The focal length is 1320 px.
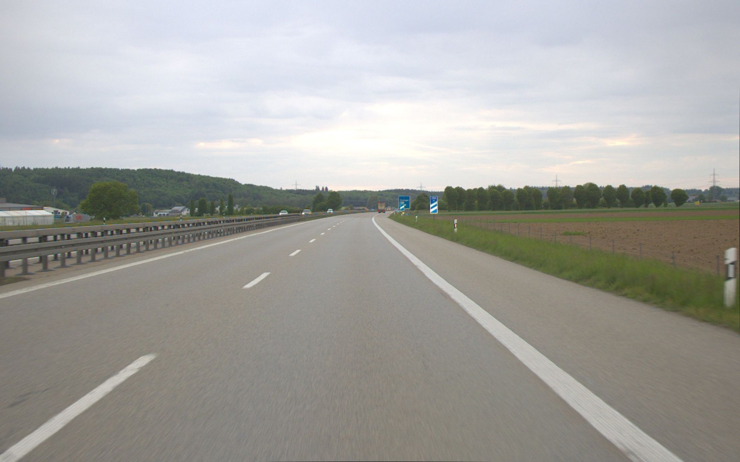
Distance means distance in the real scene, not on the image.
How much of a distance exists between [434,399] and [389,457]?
2608mm

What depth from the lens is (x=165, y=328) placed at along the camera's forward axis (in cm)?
1646

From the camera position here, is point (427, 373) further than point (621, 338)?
No

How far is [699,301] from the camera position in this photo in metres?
20.1

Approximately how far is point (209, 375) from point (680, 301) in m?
11.1

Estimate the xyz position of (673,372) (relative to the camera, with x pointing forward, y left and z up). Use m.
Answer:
(12.57, -2.91, -1.38)

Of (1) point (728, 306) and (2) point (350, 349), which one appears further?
(1) point (728, 306)

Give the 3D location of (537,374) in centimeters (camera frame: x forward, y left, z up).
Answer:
(1219, -157, -136)

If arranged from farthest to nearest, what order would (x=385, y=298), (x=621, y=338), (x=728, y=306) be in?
(x=385, y=298) → (x=728, y=306) → (x=621, y=338)

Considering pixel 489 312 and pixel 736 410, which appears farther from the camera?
pixel 489 312

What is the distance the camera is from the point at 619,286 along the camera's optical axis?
2568 centimetres

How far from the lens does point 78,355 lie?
13527 millimetres

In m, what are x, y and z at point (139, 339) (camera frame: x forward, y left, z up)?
(15.05, 2.59, -1.28)

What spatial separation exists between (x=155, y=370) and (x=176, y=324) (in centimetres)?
496

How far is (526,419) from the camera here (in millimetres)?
9670

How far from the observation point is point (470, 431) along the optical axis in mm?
9093

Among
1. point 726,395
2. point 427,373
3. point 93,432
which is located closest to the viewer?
point 93,432

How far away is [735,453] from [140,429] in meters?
3.96

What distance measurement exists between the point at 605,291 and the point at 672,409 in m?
15.1

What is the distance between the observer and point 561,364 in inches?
517

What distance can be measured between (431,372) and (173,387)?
251cm

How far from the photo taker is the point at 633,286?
24417 millimetres

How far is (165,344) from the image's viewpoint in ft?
47.9
